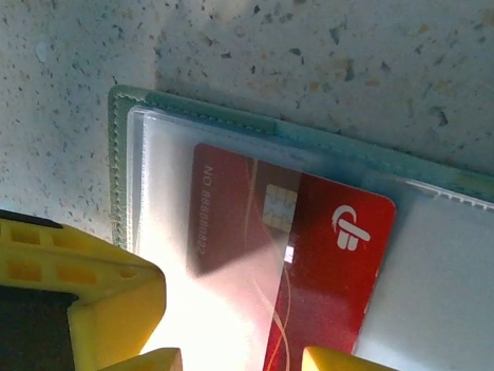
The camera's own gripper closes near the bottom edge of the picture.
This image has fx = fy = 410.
required lateral move for the red card at (287,244): Right
the red card at (287,244) distance along gripper axis: 2.5 cm
tool-frame up/down offset to the red card at (287,244): Up 1.7 cm
